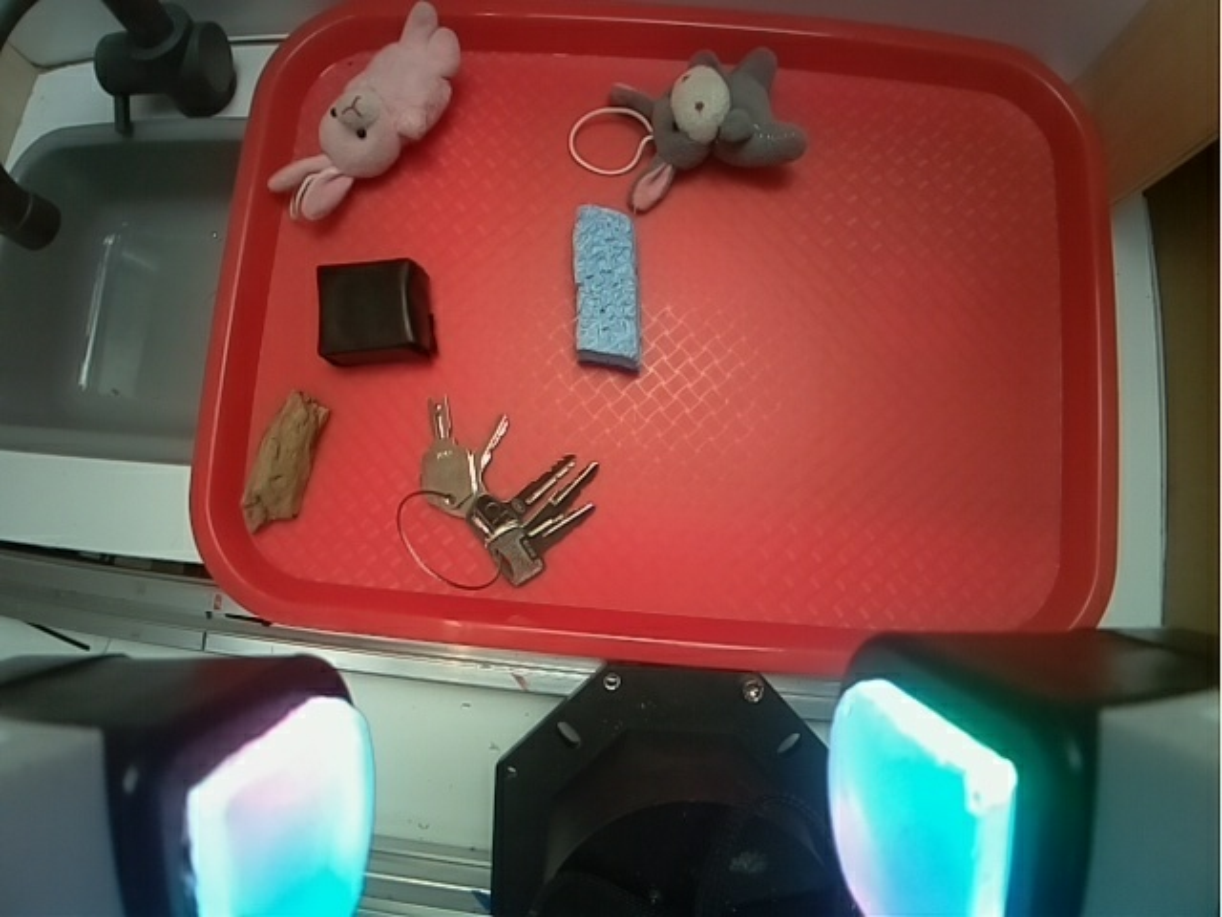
The overall length of the blue sponge works out to 0.075 m.
The true width of the wood chip is 0.027 m.
Edge to edge, the blue sponge spans 0.030 m.
The breadth of the black block is about 0.053 m.
The pink bunny at (373, 106) and the sink at (115, 308) are 0.194 m apart.
